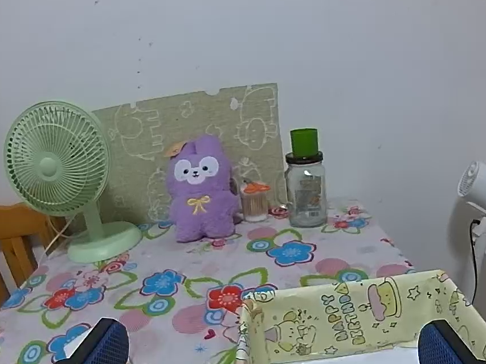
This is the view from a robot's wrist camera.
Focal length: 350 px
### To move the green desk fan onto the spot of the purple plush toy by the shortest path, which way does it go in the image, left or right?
right

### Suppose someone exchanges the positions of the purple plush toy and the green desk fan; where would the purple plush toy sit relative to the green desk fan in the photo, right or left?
left

